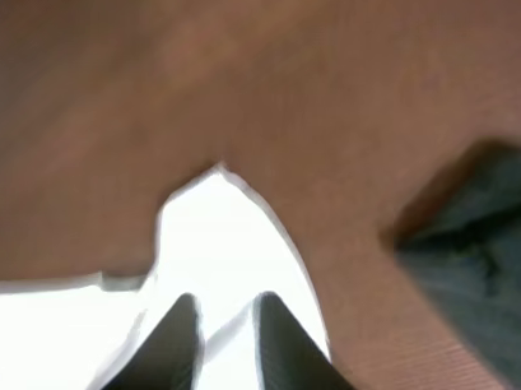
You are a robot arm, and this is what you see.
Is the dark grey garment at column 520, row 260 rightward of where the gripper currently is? Yes
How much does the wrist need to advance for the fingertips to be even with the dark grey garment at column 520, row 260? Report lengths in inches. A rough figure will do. Estimated 4 in.
